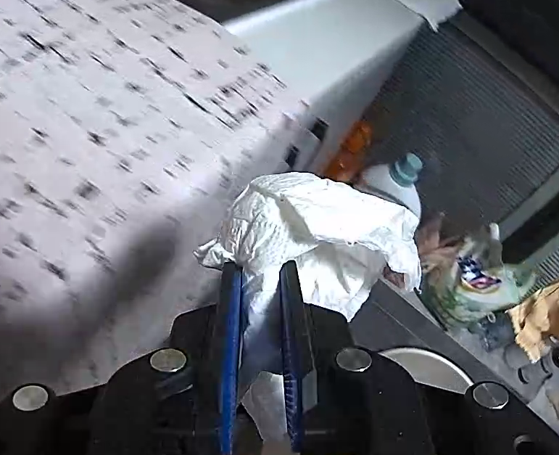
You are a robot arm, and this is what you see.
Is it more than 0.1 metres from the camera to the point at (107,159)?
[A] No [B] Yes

B

